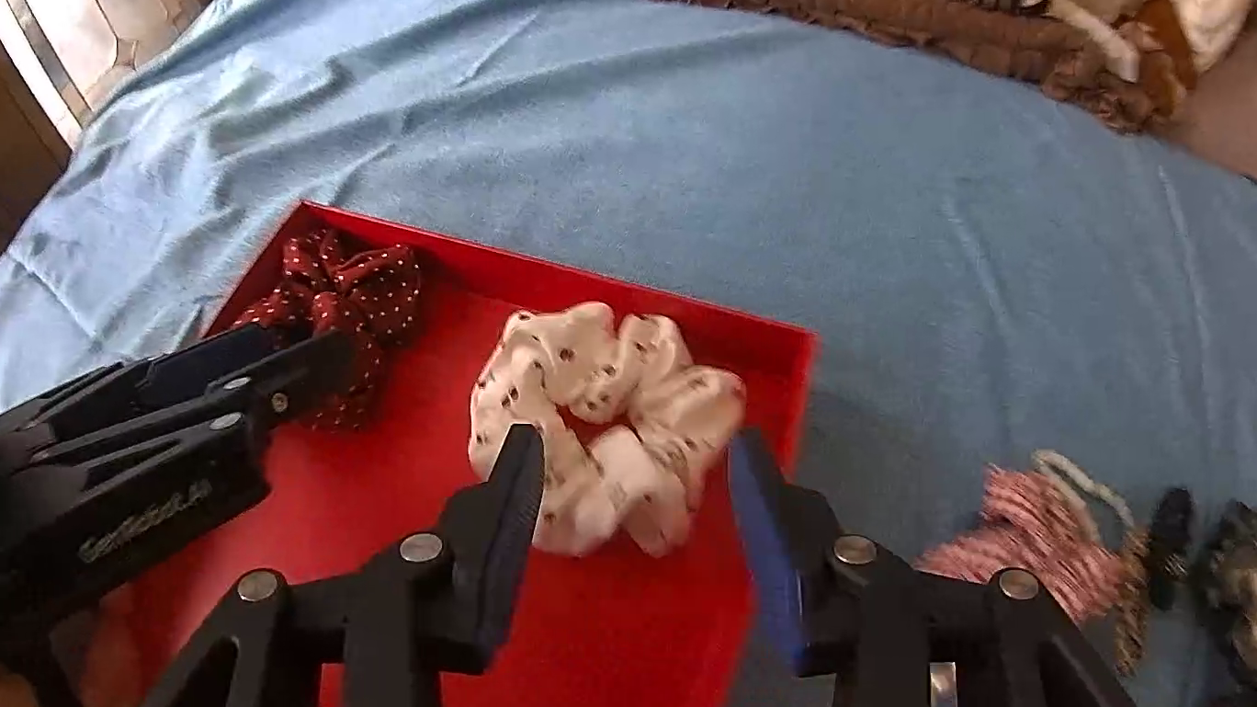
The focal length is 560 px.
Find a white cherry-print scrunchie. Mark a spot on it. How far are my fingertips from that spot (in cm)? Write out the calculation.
Where the fingertips would meet: at (637, 446), depth ≈ 12.9 cm
White cherry-print scrunchie: at (605, 419), depth ≈ 18.0 cm
Forward = object depth − fingertip depth = 18.0 − 12.9 = 5.1 cm
Right of the fingertips ≈ -1.0 cm
Down from the fingertips ≈ 0.5 cm
Total distance = √(forward² + right² + down²) = √(5.1² + (-1.0)² + 0.5²) = 5.2 cm
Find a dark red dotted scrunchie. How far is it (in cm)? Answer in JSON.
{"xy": [341, 303], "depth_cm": 19.7}
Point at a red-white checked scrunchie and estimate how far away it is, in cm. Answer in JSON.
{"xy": [1027, 530], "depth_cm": 13.9}
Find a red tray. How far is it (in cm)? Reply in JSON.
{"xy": [605, 669], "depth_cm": 15.1}
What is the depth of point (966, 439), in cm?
18.9
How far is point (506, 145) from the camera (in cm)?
29.2
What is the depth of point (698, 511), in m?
0.18
